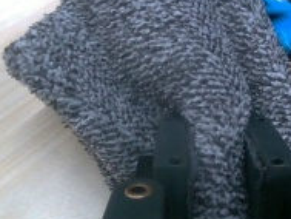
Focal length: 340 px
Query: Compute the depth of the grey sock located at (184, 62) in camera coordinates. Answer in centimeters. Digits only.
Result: 9.3
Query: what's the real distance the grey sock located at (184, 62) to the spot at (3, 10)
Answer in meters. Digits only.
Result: 0.126
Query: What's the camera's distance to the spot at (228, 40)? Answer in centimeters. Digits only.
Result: 9.6
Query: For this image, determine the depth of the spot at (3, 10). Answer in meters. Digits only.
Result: 0.180
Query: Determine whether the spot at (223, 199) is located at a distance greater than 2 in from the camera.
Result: yes
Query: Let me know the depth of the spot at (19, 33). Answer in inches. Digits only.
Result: 6.8
